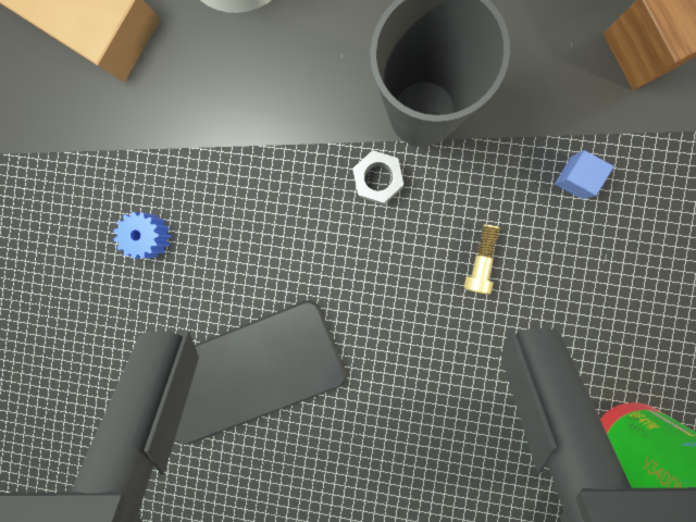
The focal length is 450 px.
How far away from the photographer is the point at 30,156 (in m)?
0.35

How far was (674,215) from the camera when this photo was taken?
31.1cm

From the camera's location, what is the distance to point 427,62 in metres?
0.29

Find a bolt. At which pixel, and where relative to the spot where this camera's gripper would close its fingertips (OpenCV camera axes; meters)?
(483,262), offset (0.093, -0.019, 0.197)

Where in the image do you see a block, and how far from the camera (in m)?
(584, 175), 0.295 m

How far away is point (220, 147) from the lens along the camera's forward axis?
339mm

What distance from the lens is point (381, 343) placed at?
1.086 feet

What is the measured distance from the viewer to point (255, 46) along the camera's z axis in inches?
13.15

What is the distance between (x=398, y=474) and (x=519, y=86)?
0.29 meters

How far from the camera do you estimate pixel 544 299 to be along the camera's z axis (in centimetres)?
32.0

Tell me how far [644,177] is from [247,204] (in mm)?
284

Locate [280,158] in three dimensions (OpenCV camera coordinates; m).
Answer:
(-0.051, -0.077, 0.335)

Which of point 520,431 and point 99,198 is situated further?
point 99,198

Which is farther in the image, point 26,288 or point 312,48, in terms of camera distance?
point 26,288

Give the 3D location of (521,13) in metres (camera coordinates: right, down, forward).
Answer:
(0.123, -0.175, 0.317)

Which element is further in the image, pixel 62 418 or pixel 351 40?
pixel 62 418

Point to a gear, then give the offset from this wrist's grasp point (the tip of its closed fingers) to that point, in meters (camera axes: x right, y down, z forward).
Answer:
[141, 235], offset (-0.150, -0.039, 0.213)

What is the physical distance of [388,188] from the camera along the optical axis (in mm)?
311

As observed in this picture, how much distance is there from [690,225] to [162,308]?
1.269 feet

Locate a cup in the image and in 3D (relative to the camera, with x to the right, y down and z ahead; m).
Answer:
(437, 64), at (0.059, -0.129, 0.294)

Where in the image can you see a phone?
[260, 371]

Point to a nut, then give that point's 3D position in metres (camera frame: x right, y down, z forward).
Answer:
(372, 163), at (0.017, -0.068, 0.314)

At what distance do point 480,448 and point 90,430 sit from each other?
30.0 centimetres
